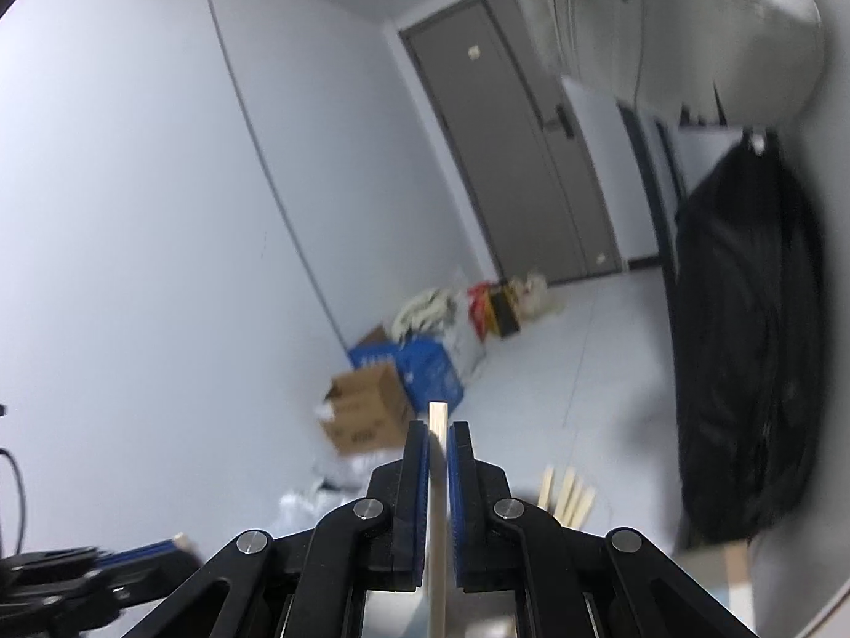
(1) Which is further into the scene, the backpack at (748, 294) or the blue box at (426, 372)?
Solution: The blue box is the farther one.
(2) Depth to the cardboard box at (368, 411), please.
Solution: That's 44.9 inches.
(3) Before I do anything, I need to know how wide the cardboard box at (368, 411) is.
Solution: Maybe 11.9 inches.
